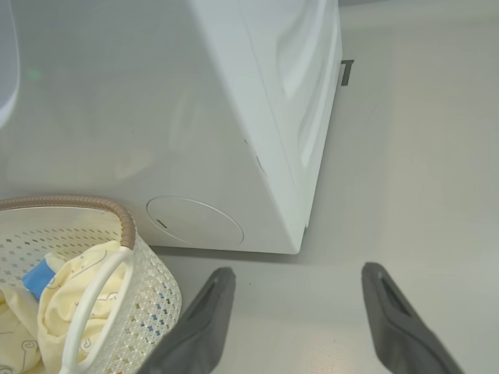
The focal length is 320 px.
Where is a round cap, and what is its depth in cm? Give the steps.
Pixel: (194, 220)
Edge pixels: (147, 204), (240, 241)
Apparent span = √((240 - 147)² + (241 - 204)²) = 100 px
Real span ≈ 10.2 cm
Depth = focal length · real span / apparent span = 320 · 10.2 / 100 = 32.6 cm
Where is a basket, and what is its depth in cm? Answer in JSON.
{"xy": [144, 305], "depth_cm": 30.1}
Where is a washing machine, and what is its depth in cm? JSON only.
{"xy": [267, 98], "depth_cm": 25.0}
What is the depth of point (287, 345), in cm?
34.0
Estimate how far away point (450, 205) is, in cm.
38.9
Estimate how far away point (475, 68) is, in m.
0.52
